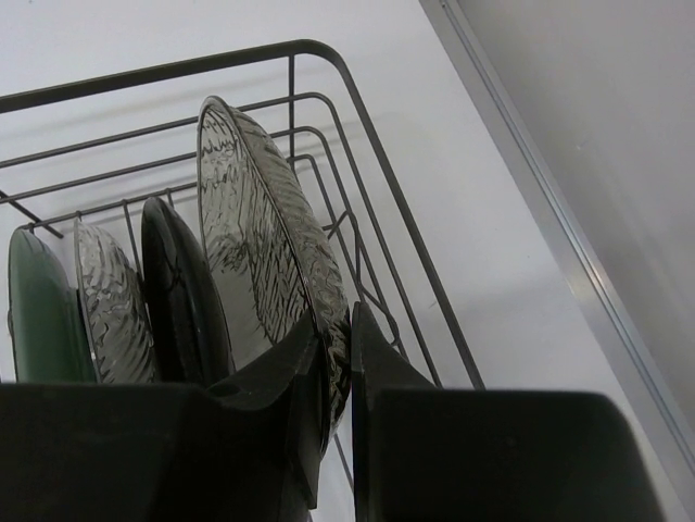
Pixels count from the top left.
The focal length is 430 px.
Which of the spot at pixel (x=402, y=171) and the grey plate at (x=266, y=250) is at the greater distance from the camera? The spot at pixel (x=402, y=171).
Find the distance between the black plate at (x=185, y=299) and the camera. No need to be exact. ~17 centimetres.
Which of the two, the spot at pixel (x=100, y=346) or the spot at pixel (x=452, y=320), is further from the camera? The spot at pixel (x=452, y=320).
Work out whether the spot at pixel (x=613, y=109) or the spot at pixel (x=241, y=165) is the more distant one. The spot at pixel (x=613, y=109).
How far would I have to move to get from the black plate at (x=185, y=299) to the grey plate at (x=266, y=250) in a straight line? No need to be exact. ~4 centimetres.
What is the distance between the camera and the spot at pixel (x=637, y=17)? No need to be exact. ~30 centimetres.
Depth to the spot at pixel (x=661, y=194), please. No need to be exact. ~32 centimetres.
